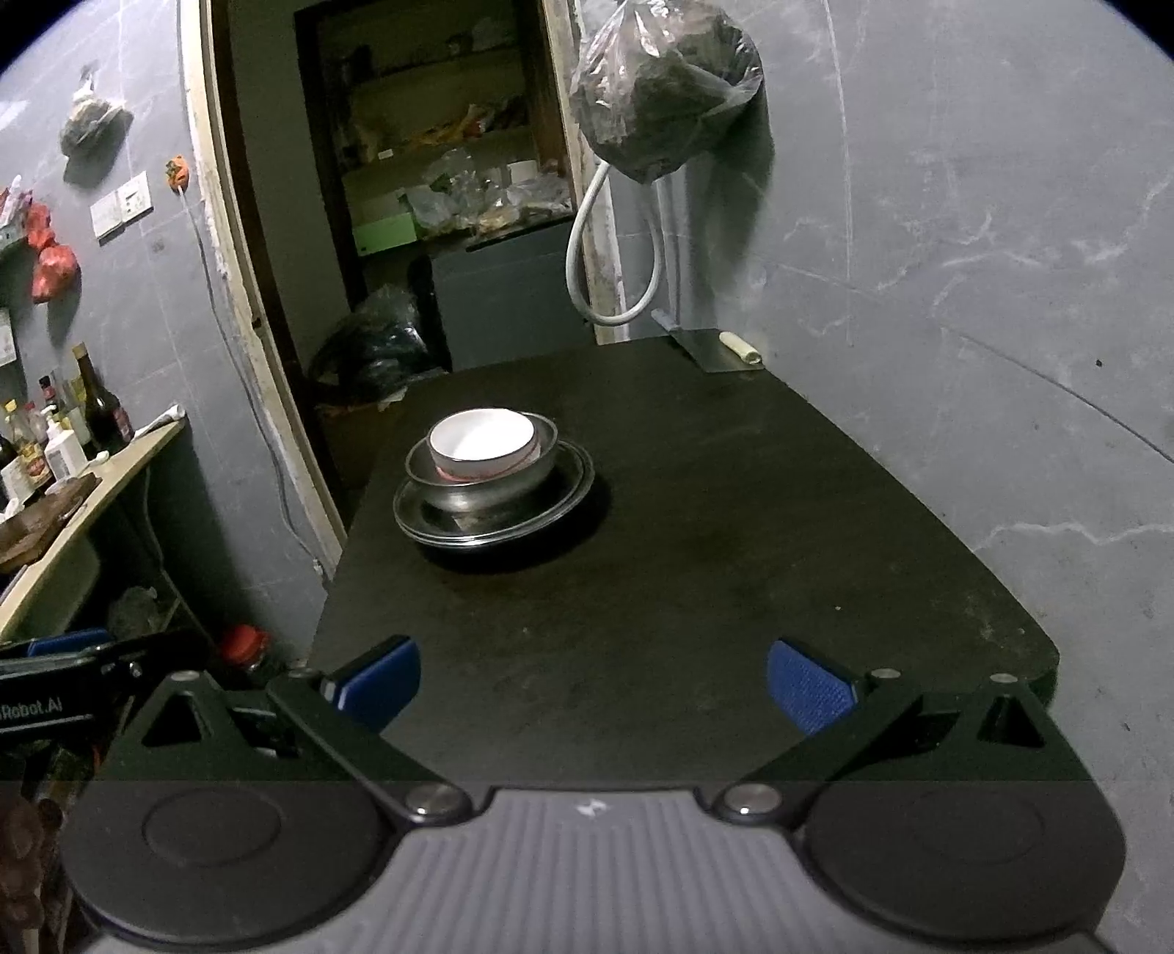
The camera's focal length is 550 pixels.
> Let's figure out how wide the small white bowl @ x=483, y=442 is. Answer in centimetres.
8.7
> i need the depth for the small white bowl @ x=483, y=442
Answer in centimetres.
42.4
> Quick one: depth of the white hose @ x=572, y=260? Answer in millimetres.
849
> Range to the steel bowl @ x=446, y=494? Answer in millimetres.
407
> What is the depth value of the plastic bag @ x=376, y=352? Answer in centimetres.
186.3
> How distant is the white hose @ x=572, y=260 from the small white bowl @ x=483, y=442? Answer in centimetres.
56.3
